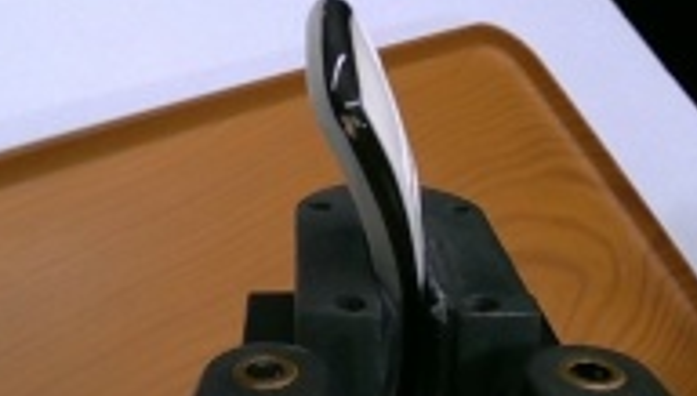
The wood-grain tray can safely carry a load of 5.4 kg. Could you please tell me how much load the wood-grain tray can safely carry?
5.4 kg
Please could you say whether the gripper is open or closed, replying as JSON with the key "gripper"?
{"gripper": "closed"}
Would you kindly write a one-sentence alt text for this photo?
A dark gripper holds a shiny, curved black-and-white object above a brown wood-grain tray on a white surface.
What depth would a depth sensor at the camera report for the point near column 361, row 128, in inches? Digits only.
3.5
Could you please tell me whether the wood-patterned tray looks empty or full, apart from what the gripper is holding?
Empty, as far as visible
